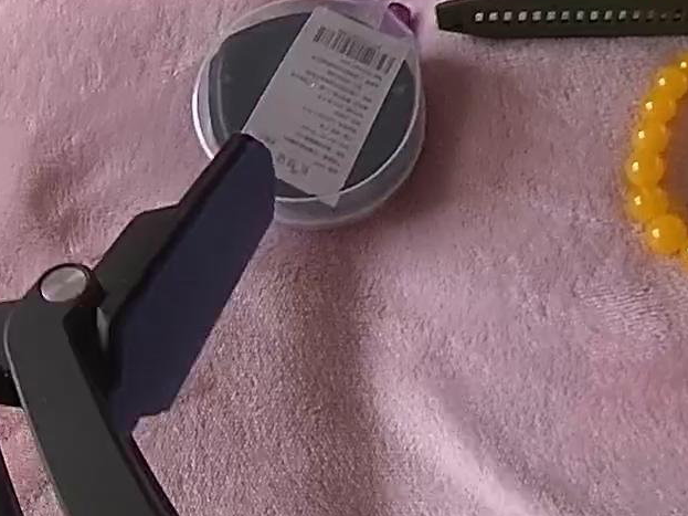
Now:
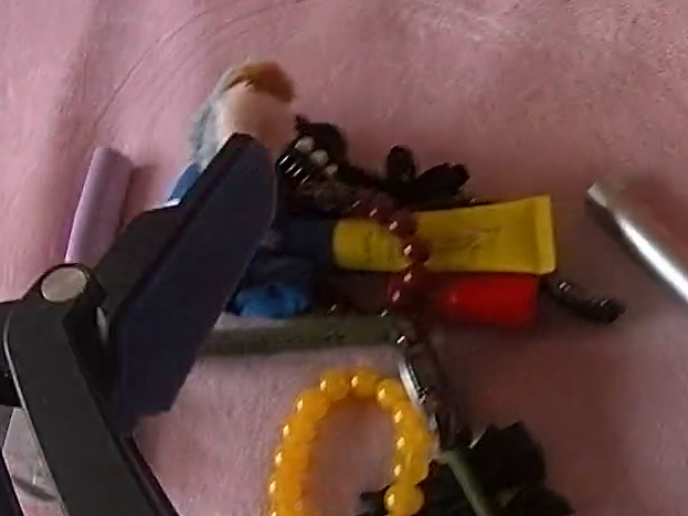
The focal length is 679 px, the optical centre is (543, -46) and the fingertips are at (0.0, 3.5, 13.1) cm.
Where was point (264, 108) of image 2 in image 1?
out of view
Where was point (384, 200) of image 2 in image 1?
out of view
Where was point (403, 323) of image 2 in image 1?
out of view
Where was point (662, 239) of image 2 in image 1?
out of view
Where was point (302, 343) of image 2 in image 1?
[657, 21]
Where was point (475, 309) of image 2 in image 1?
out of view
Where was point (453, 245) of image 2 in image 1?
out of view
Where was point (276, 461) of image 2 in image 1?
[636, 139]
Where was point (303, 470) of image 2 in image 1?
[663, 151]
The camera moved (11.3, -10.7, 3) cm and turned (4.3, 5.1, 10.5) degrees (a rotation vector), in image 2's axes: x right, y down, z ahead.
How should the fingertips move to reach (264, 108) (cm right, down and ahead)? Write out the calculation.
Same point in image 1: out of view, so can't triangulate
Depth ~ 21.5 cm
Right of the camera ~ -9.6 cm
Down from the camera ~ 5.3 cm
From the fingertips = (right, down, depth) - fingertips = (-9.6, 5.3, 21.5) - (0.0, 3.5, 13.1) = (-9.6, 1.8, 8.4) cm
Between the fingers? no
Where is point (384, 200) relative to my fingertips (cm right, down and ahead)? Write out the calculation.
Same point in image 1: out of view, so can't triangulate
Depth ~ 22.3 cm
Right of the camera ~ -5.6 cm
Down from the camera ~ 8.6 cm
From the fingertips = (right, down, depth) - fingertips = (-5.6, 8.6, 22.3) - (0.0, 3.5, 13.1) = (-5.6, 5.1, 9.2) cm
Between the fingers? no
